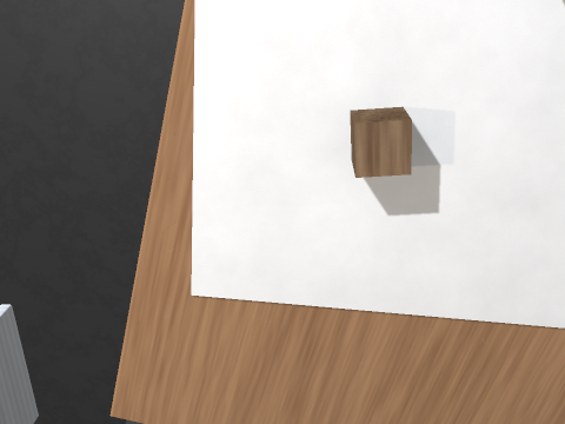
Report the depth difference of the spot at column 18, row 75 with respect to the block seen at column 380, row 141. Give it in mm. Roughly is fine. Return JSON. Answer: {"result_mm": 740}
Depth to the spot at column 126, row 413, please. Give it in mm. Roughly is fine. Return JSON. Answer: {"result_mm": 516}
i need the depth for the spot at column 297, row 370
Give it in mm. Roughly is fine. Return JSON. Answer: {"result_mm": 487}
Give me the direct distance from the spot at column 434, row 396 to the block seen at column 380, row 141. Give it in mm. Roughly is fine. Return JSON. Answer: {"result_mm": 257}
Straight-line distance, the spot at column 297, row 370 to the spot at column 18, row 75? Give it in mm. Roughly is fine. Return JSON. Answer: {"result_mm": 909}
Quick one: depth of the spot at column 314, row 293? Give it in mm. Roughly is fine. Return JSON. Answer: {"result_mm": 452}
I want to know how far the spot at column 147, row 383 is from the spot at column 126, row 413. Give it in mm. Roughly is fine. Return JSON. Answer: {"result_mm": 43}
